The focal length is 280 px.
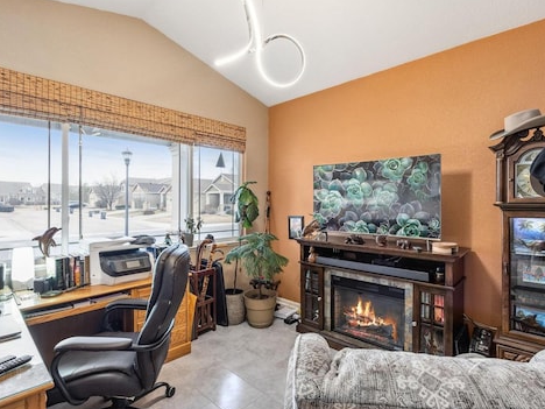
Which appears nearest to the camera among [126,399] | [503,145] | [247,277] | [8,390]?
[8,390]

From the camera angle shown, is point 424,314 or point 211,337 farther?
point 211,337

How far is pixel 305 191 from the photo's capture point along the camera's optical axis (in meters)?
3.61

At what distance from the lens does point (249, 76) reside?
11.5 ft

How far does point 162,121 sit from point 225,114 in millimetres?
836

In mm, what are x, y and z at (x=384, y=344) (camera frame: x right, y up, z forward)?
(1026, -1284, 2508)

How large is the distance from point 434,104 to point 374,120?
57 centimetres

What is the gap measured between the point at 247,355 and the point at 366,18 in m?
3.09

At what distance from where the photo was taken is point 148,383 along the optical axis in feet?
4.94

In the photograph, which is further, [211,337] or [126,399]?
[211,337]

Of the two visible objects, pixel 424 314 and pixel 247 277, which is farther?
pixel 247 277

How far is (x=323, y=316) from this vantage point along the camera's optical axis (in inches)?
113

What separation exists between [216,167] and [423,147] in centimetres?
234

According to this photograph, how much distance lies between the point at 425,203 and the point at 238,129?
2.36m

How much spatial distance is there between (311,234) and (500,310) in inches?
70.0

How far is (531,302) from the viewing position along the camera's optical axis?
6.48 feet

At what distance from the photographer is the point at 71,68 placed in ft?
8.27

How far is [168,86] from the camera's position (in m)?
3.13

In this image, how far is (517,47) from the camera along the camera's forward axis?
2.26m

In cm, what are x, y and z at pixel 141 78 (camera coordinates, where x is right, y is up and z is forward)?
(-130, 124, 294)

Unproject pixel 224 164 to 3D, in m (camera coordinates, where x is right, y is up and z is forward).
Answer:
(-0.63, 0.50, 3.74)

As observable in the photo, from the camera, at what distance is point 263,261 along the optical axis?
10.2ft

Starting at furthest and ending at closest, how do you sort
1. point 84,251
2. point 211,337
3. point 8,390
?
point 211,337 → point 84,251 → point 8,390
